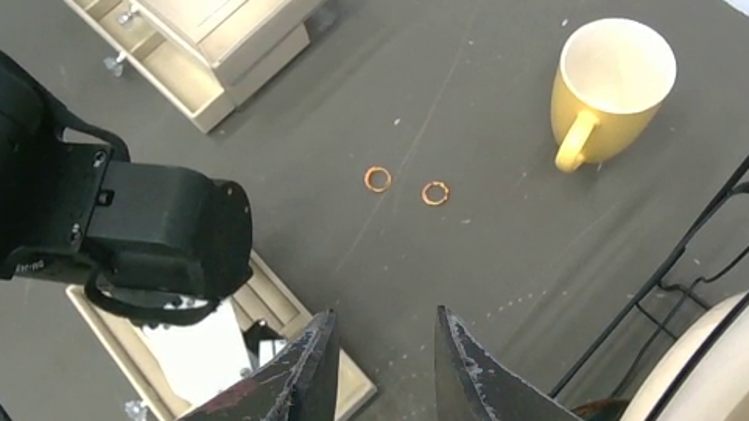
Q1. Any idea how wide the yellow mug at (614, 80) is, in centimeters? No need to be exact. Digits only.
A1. 8

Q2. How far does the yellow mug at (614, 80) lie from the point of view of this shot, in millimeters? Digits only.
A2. 472

